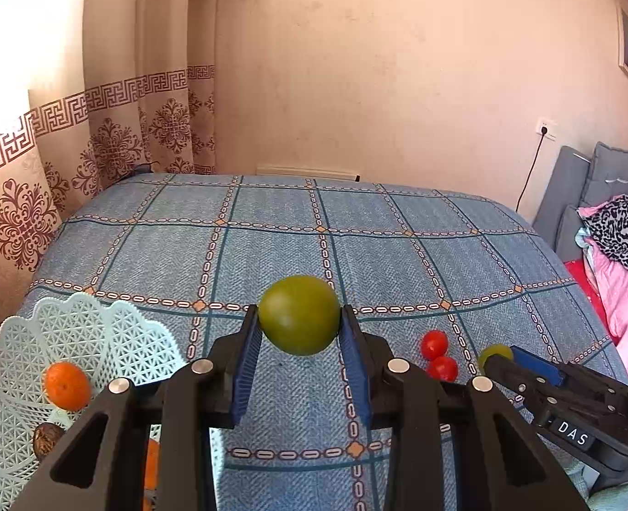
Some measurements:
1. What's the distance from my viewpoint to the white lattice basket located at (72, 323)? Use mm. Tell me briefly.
It's roughly 156 millimeters from the lens.
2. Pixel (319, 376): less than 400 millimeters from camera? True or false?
true
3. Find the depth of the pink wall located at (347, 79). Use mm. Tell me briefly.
I'd say 862 millimeters.
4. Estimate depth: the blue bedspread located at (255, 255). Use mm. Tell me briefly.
Roughly 301 millimeters from the viewpoint.
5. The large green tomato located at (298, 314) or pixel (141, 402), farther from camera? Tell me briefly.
The large green tomato located at (298, 314) is further.
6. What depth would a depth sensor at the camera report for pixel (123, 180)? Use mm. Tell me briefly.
It's 412 millimeters away.
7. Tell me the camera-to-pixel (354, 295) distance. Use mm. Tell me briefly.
It's 278 millimeters away.
